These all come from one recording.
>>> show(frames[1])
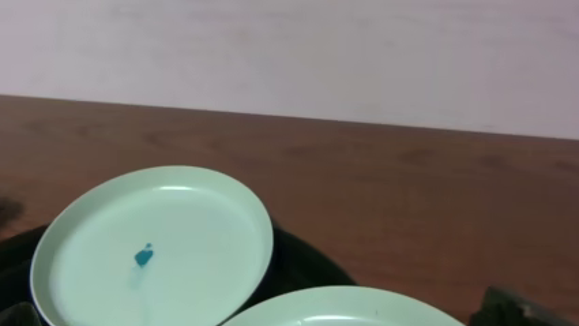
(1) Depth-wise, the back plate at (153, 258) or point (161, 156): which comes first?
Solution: The back plate at (153, 258).
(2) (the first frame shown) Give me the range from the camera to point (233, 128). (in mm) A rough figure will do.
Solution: Approximately 601 millimeters.
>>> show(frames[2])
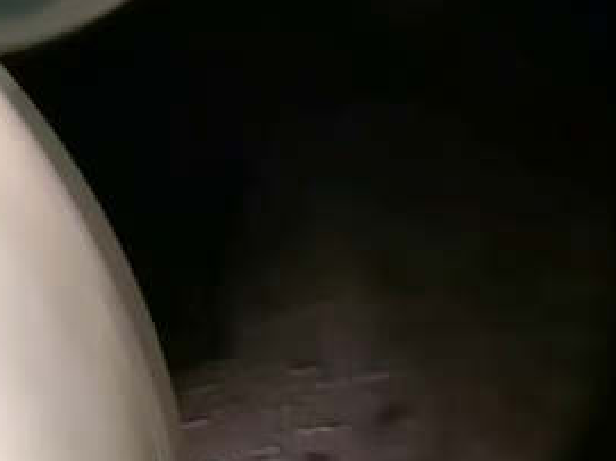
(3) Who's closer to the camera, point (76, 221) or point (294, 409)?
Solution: Point (76, 221).
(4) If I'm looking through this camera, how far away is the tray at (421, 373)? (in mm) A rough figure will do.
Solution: Approximately 198 millimeters.
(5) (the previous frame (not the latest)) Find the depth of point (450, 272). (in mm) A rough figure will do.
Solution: Approximately 366 millimeters.
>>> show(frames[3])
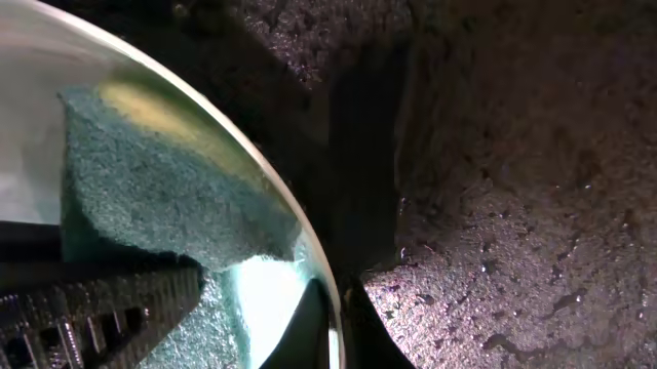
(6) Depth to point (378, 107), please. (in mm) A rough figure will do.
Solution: Approximately 87 millimeters.
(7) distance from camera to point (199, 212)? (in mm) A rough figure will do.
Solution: Approximately 98 millimeters.
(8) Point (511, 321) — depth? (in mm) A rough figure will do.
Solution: Approximately 102 millimeters.
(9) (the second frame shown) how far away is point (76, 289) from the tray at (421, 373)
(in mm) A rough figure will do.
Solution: Approximately 125 millimeters.
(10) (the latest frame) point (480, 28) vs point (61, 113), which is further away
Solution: Point (61, 113).
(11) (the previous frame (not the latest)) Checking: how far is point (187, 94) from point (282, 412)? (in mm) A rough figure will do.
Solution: Approximately 88 millimeters.
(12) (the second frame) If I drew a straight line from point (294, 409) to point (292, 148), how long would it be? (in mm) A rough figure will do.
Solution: Approximately 68 millimeters.
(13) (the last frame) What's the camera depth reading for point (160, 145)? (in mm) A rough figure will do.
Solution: Approximately 93 millimeters.
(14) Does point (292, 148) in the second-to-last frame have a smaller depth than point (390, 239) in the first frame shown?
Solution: Yes.
